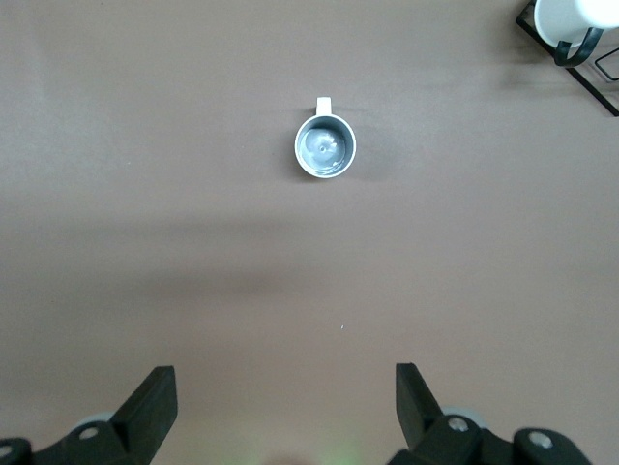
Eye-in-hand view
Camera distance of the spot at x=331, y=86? About 22.8 inches.
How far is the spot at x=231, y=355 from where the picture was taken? About 25.7 inches.
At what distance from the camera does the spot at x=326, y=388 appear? About 26.2 inches.
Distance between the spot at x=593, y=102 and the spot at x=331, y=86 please About 16.1 inches.
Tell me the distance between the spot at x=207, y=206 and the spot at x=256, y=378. About 12.3 inches.
